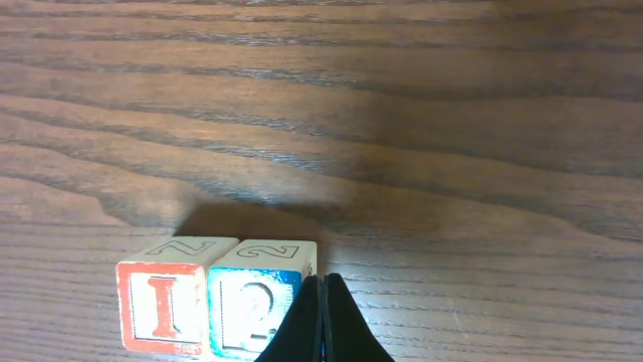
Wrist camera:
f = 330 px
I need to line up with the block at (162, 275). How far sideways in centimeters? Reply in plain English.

Something like 4.8cm to the left.

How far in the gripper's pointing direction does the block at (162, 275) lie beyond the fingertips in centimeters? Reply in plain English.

0.7cm in the pointing direction.

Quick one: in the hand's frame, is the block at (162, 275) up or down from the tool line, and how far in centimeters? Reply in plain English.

0.3cm up in the tool frame.

